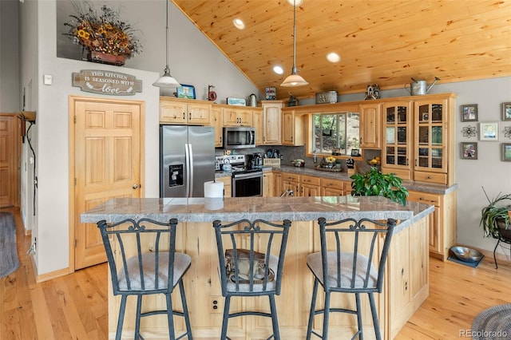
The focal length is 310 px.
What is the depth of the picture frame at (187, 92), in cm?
516.0
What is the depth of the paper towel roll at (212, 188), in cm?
249.2
